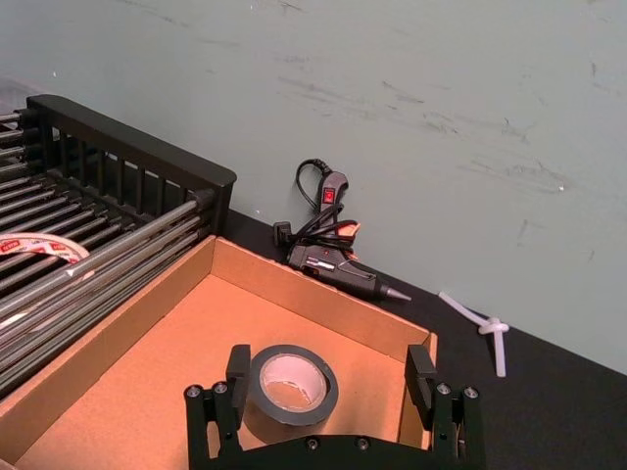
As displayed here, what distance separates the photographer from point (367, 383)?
293 mm

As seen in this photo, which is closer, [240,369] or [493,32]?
[240,369]

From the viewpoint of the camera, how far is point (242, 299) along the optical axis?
1.085 ft

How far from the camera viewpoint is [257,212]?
440 mm

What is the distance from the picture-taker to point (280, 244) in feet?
1.323

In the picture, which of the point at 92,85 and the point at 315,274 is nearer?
the point at 315,274

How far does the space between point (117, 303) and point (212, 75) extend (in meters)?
0.249

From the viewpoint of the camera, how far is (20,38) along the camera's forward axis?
44.9 cm

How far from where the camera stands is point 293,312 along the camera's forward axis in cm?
33.4

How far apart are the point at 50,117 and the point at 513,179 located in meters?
0.415

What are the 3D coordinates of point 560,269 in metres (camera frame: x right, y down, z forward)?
(0.227, 0.027, 0.355)

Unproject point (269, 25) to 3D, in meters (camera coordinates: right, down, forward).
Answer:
(-0.041, -0.194, 0.345)

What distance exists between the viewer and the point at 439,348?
346 mm

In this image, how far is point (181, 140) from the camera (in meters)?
0.430

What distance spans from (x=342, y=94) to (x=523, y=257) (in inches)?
8.94

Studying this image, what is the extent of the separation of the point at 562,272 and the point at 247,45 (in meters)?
0.363

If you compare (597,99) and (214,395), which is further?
(597,99)

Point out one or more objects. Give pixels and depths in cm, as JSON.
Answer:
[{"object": "silver tape", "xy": [289, 385], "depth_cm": 27.2}, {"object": "brown box", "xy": [128, 393], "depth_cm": 23.5}]
